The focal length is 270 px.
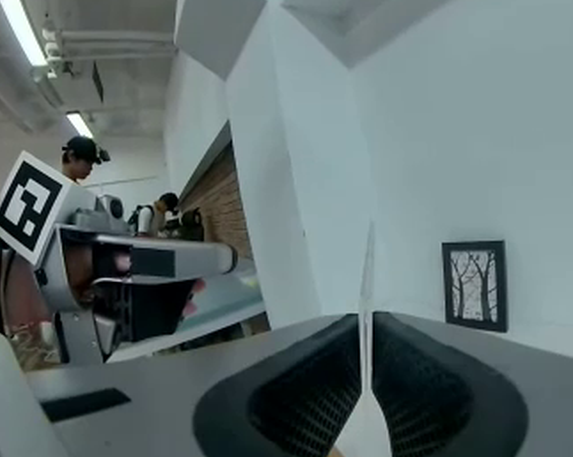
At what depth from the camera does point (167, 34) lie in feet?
7.253

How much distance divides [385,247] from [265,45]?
1.725ft

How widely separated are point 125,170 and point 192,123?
370.2 cm

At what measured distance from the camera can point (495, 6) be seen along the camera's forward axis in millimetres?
226

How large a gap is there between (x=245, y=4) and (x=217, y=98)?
695mm

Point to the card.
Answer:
(366, 300)

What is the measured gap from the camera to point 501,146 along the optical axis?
295 millimetres

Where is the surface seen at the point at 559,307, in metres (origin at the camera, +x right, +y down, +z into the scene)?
(0.383, 0.140, 0.263)

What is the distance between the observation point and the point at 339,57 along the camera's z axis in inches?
21.25

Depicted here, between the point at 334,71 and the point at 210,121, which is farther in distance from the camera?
the point at 210,121

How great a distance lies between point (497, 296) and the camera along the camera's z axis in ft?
1.104

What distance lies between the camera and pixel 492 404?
4.2 centimetres

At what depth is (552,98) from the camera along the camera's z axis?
207 mm

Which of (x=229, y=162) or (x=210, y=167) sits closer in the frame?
(x=229, y=162)

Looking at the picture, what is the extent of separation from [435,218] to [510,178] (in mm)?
162

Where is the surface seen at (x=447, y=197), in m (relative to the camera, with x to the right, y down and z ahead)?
(0.275, -0.048, 0.405)

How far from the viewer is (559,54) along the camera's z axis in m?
0.177

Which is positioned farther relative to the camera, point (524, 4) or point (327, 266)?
point (327, 266)
